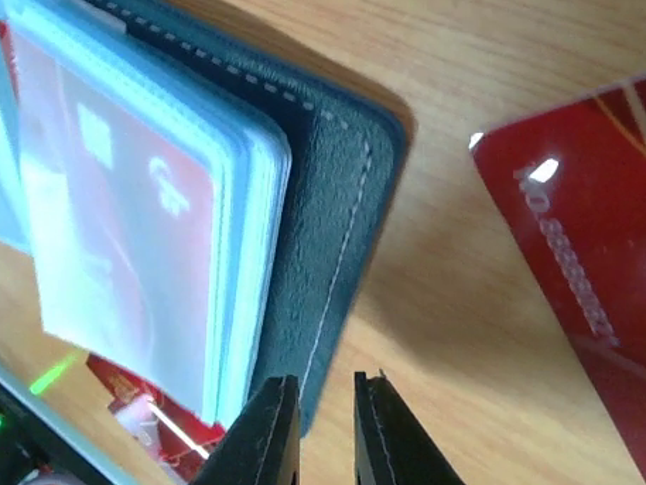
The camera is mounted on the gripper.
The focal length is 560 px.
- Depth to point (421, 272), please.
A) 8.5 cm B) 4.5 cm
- A)
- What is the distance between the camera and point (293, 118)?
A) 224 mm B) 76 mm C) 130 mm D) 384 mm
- B)
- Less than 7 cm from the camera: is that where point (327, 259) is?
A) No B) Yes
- A)
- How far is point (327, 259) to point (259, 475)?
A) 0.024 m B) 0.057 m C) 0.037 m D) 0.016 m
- C)
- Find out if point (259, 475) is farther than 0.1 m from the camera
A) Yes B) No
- B)
